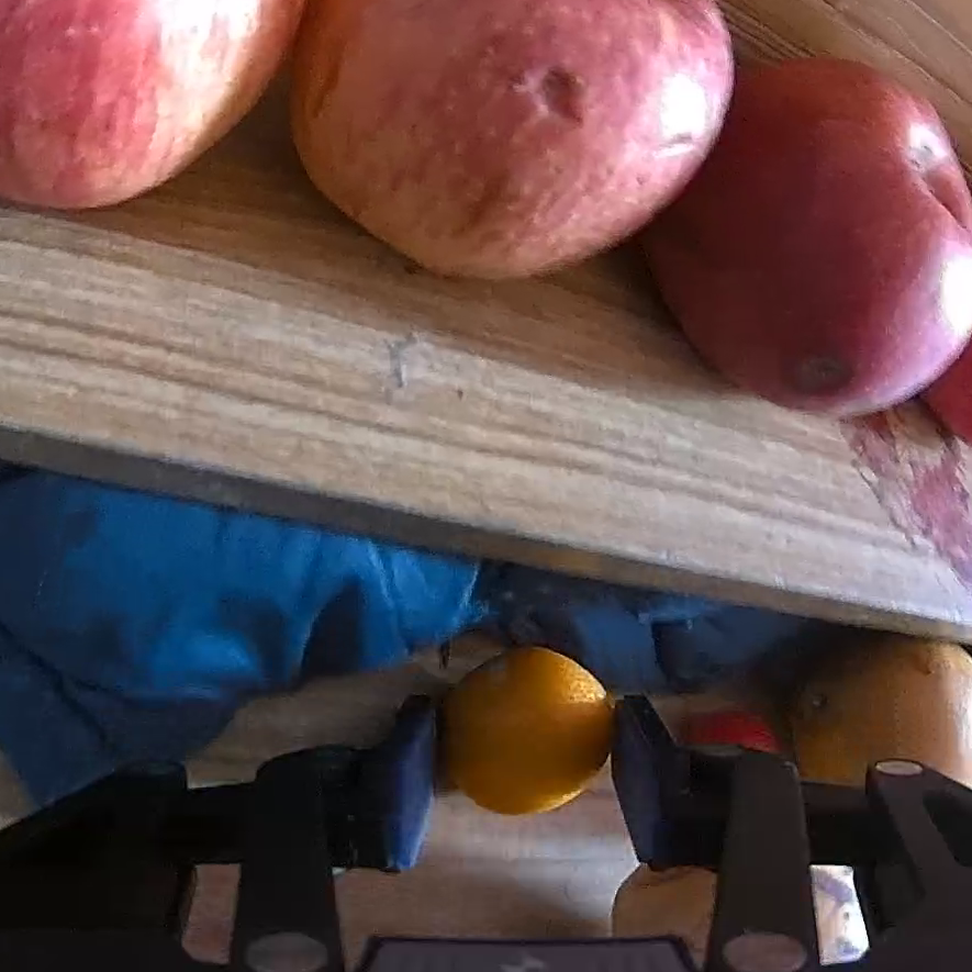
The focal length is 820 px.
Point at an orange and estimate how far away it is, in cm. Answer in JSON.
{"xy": [527, 728], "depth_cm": 14.6}
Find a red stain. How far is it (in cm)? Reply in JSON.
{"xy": [912, 470], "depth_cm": 17.9}
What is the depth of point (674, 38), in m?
0.10
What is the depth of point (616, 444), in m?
0.14
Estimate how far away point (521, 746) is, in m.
0.15
